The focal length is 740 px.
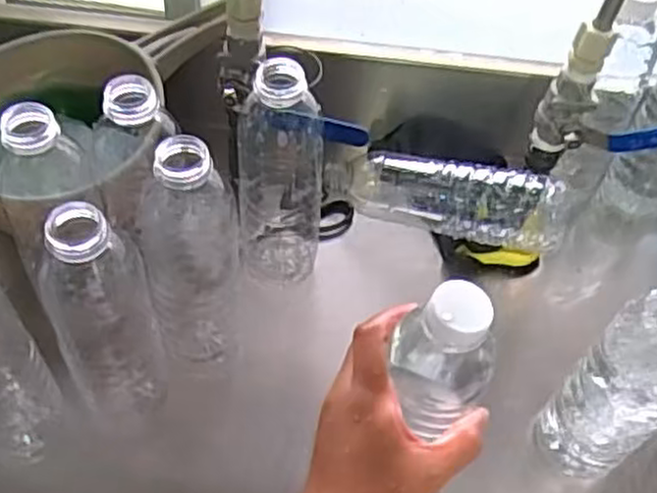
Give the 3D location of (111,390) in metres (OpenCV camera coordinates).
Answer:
(-0.155, 0.103, 0.527)

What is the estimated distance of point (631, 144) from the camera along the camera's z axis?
1.781 feet

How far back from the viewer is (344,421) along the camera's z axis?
40.1 centimetres

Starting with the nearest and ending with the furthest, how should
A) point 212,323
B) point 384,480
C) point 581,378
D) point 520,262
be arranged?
point 384,480, point 581,378, point 212,323, point 520,262

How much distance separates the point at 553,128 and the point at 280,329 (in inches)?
10.36

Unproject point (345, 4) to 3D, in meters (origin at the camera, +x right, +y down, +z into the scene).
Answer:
(0.016, -0.240, 0.736)

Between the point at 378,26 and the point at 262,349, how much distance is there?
361 mm

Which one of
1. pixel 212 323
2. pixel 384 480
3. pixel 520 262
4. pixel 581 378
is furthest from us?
pixel 520 262

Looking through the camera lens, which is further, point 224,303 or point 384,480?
point 224,303

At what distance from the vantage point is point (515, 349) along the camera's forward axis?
0.644 metres

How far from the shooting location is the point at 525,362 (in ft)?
2.089

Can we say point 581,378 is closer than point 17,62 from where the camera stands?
Yes

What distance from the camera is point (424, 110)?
2.307 feet

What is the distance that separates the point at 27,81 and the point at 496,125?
418 millimetres

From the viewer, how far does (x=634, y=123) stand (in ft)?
2.057

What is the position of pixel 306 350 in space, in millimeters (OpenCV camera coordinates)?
(-17, 83, 595)

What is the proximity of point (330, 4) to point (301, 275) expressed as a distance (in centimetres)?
28.6

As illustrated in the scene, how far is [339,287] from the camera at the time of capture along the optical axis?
672 millimetres

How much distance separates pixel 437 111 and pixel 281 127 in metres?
0.257

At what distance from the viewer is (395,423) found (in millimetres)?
395

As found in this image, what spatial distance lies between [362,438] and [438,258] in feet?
0.924

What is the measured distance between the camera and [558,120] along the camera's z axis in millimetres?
564

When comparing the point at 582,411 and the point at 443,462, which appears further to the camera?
the point at 582,411
